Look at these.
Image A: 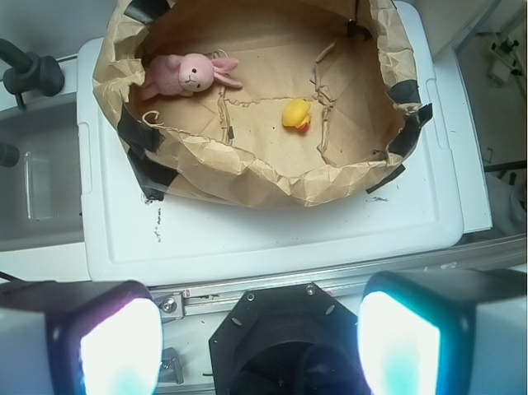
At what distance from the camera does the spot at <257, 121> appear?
0.297 metres.

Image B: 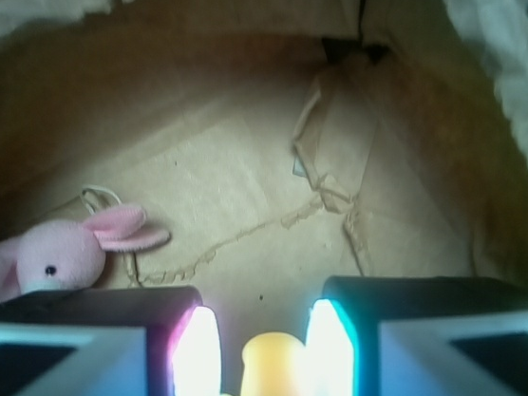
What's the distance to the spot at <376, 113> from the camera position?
0.179 metres.

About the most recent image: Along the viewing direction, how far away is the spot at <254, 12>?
0.135 metres.

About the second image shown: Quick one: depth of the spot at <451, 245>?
0.168 metres.

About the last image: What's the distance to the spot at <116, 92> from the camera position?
0.156 metres.

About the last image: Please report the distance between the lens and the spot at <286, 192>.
0.171 metres.

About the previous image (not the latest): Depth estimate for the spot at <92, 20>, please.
0.292 metres.

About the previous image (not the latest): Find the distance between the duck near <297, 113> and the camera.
0.278 metres.

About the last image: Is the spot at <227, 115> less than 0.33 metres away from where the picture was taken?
Yes.

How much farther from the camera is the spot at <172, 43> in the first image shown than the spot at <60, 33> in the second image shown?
0.183 metres.

